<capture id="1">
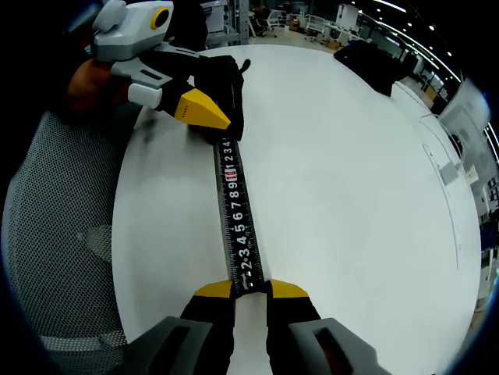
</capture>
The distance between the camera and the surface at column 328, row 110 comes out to 20.6 centimeters.
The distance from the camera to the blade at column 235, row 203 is 12.9 centimeters.
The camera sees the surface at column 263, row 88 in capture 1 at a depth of 22.0 centimeters.
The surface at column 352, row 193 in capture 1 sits 15.4 centimeters from the camera.
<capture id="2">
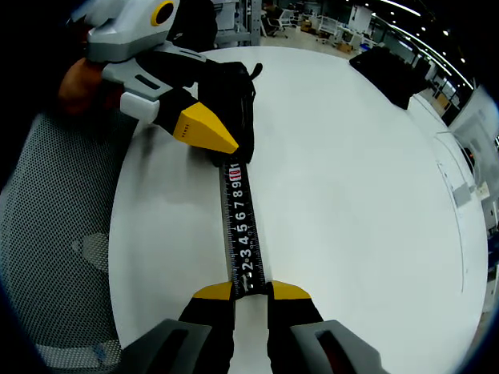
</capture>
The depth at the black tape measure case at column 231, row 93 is 12.7 centimeters.
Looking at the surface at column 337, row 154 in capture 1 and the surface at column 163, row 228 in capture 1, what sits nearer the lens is the surface at column 163, row 228 in capture 1.
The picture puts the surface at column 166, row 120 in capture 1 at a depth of 19.3 centimeters.
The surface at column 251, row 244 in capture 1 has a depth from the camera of 11.5 centimeters.
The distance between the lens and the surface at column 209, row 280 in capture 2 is 12.0 centimeters.
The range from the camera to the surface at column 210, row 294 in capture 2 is 7.7 centimeters.
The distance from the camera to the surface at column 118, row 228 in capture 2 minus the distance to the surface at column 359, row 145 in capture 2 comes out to -5.2 centimeters.
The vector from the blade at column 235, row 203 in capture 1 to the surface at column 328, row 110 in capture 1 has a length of 20.3 centimeters.
